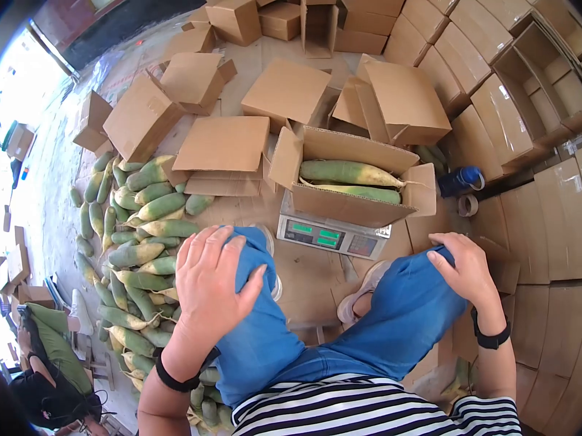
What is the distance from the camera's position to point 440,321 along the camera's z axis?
277 mm

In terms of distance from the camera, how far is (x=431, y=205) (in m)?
0.408

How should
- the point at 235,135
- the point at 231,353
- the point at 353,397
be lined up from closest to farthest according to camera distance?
the point at 353,397
the point at 231,353
the point at 235,135

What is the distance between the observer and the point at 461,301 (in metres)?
0.269

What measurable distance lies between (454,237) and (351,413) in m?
0.289

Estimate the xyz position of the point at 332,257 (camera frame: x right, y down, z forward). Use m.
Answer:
(0.135, 0.130, 0.716)

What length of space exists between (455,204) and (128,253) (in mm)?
1239

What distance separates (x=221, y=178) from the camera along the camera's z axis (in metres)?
0.692

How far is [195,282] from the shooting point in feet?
0.704

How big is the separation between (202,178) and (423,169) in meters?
0.638

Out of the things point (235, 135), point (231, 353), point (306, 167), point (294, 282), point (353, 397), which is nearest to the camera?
point (353, 397)

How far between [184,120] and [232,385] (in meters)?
0.912

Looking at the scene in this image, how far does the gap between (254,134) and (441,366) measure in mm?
1152

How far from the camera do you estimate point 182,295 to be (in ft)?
0.717

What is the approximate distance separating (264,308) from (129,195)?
683 mm

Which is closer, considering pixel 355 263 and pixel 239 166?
pixel 239 166

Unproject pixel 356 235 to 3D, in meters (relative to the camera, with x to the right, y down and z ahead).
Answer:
(0.195, 0.052, 0.653)

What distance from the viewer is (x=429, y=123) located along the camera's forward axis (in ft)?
1.673

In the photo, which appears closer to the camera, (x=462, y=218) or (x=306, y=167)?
(x=306, y=167)

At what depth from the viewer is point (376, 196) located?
1.592 ft

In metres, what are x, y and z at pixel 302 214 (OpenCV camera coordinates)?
(0.033, -0.011, 0.638)

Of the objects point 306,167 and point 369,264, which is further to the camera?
point 369,264

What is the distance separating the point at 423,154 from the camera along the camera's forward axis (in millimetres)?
743
